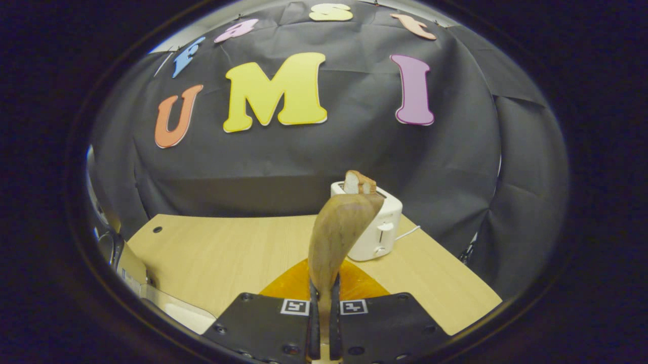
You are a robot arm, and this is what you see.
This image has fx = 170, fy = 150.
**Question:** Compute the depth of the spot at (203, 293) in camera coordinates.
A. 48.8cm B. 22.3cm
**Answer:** B

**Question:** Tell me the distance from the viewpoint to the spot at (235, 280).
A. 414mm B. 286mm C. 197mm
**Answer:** B

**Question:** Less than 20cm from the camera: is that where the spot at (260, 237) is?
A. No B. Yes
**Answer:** A

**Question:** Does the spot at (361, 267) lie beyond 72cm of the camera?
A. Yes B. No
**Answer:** B

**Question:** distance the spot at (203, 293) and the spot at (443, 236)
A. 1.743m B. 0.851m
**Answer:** B

